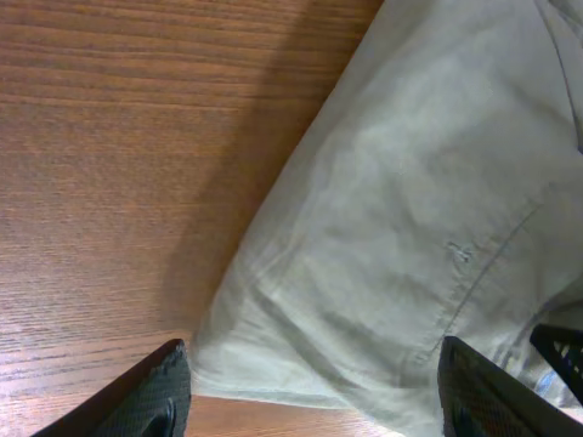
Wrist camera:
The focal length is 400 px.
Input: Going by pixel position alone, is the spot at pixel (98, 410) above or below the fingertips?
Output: Below
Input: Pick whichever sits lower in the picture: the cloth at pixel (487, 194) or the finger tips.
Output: The finger tips
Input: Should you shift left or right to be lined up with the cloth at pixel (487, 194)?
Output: Right
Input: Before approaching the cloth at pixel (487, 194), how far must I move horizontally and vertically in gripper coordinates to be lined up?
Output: 11.1cm to the right, 2.6cm down
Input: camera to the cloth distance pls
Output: ~25.7cm
